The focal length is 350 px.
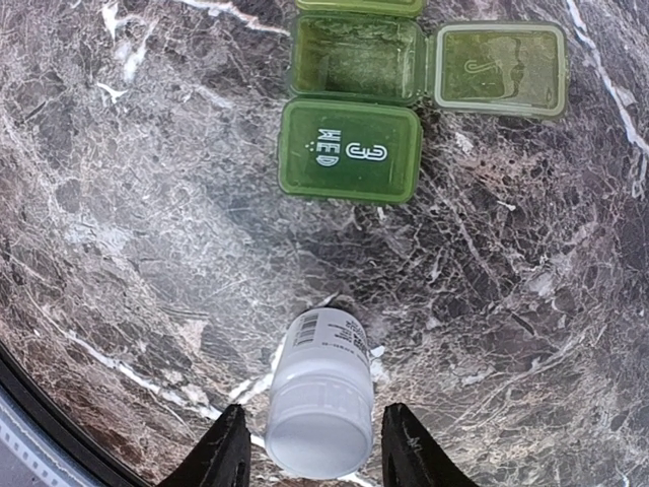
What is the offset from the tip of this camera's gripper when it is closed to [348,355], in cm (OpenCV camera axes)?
(1.0, -1.8, 0.8)

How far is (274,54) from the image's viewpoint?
4.43 inches

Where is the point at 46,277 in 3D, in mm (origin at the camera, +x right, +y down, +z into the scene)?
(-138, 17, 141)

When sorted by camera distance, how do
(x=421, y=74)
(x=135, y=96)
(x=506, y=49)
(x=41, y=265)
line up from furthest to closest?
(x=41, y=265)
(x=135, y=96)
(x=421, y=74)
(x=506, y=49)

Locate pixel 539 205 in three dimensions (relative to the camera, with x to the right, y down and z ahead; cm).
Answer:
(8.9, -1.5, 11.8)

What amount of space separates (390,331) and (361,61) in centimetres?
10.1

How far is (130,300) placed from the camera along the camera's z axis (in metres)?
0.139

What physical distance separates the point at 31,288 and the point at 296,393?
0.160 metres

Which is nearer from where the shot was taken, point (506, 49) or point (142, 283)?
point (506, 49)

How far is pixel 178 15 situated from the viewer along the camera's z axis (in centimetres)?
11.0

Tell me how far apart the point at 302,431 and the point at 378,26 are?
4.61 inches

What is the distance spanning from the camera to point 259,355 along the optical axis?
0.460 feet

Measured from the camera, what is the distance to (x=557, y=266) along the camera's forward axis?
0.402 ft

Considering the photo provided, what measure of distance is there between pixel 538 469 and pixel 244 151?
0.236 metres

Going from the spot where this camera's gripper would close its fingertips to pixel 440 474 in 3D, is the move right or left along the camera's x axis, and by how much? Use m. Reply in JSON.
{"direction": "right", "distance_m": 0.026}

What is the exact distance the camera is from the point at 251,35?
0.111 meters

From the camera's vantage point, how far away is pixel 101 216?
131mm

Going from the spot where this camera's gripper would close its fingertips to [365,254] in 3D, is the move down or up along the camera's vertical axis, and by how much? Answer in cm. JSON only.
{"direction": "up", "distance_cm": 4.8}

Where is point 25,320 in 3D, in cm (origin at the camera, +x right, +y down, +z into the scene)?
(-16.7, 4.4, 14.9)

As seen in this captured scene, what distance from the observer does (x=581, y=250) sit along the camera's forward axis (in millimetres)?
120

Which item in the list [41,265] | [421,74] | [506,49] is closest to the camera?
[506,49]

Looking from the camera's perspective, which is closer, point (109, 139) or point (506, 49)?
point (506, 49)

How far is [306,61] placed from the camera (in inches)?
3.87

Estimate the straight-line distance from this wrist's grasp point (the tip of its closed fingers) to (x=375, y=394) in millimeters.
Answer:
56

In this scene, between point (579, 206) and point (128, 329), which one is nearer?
point (579, 206)

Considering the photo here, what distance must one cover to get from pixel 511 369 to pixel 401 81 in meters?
0.130

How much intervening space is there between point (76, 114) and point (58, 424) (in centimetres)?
19.6
